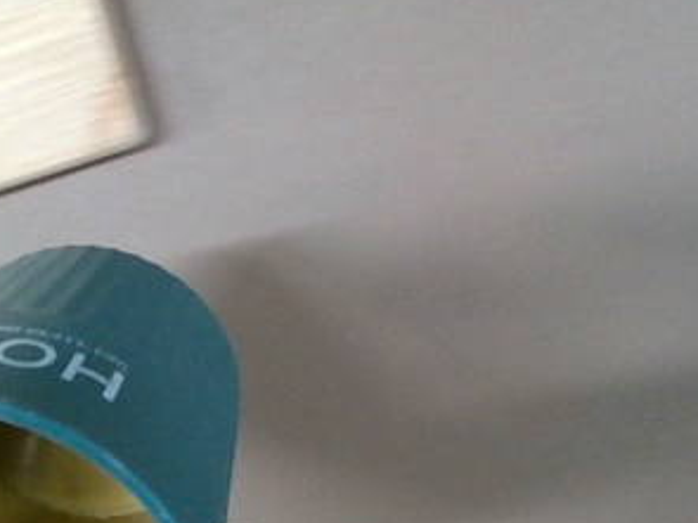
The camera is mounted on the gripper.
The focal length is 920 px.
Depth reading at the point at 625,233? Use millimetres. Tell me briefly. The point at 625,233 sits about 298 mm away.
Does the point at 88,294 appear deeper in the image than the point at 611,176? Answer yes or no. no
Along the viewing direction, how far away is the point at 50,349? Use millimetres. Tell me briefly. Maybe 149 mm.
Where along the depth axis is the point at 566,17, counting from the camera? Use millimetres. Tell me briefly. 290 mm from the camera.
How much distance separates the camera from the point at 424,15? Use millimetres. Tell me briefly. Roughly 292 mm.
